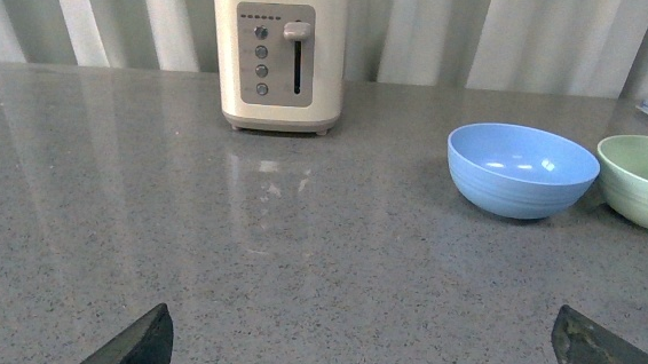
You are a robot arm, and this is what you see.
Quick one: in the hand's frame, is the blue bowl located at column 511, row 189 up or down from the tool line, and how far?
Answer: Move the gripper 9.2 centimetres down.
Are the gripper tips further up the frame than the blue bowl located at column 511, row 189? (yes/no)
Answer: No.
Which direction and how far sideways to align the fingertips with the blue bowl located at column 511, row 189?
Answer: Looks like 15.2 centimetres right.
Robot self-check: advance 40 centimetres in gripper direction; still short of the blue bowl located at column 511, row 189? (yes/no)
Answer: no
